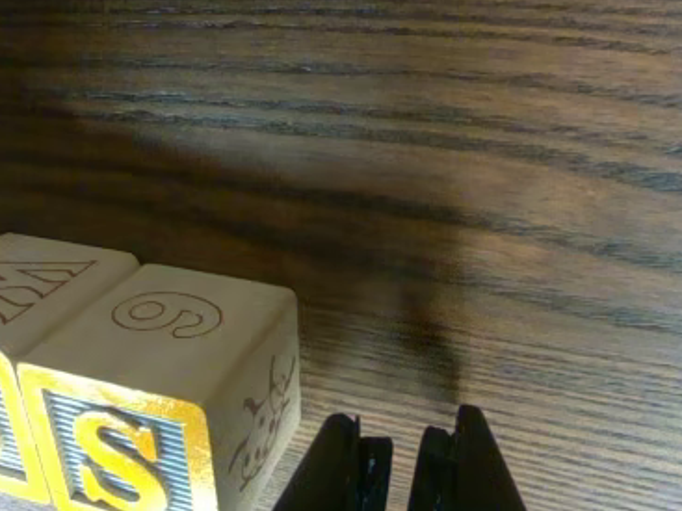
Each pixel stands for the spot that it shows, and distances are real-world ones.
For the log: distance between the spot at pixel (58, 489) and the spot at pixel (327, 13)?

81 mm

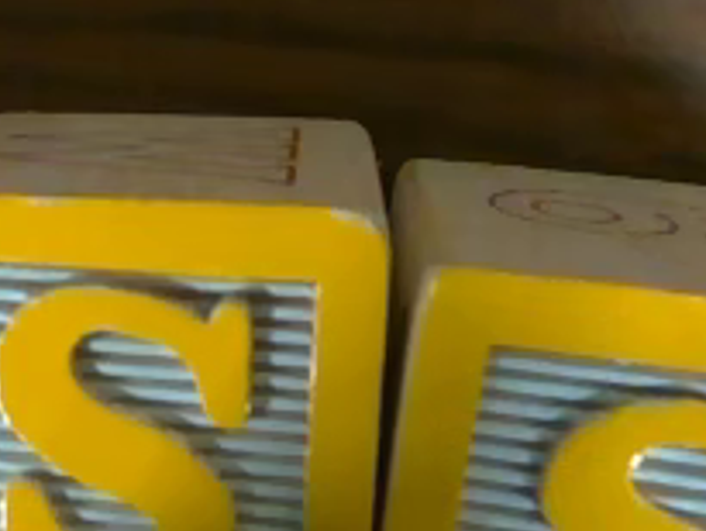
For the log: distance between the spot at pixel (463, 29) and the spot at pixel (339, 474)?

39 mm

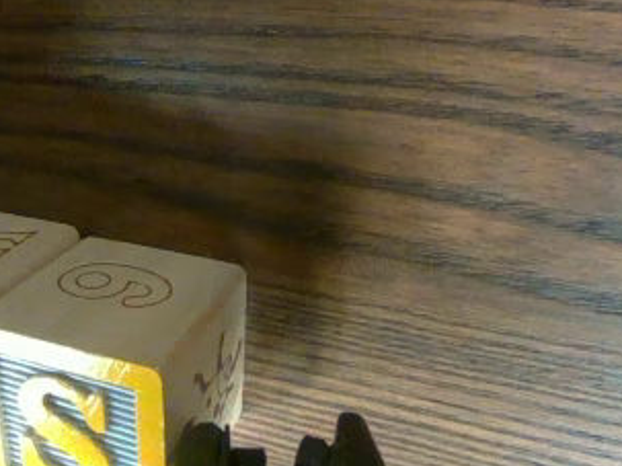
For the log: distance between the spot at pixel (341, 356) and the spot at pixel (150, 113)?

48 mm

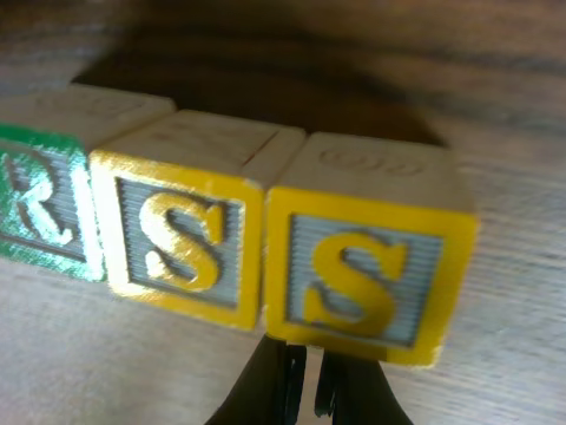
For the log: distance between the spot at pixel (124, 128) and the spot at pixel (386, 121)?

50 mm

